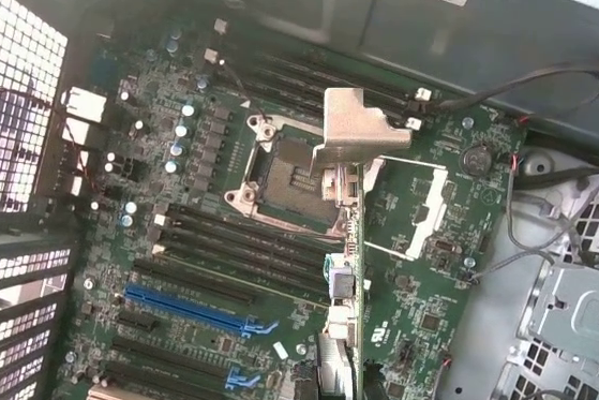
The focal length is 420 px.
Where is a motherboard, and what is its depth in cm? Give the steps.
Location: (214, 230)
Edge pixels: (83, 198), (462, 309)
Size in the image = sqrt((462 - 83)**2 + (309 - 198)**2) = 395 px
Actual size ~ 29.0 cm
Distance = focal length * actual size / size in the image = 420 * 29.0 / 395 = 30.8 cm
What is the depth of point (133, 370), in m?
0.316
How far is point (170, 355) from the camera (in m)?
0.316
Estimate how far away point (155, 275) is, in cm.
30.5
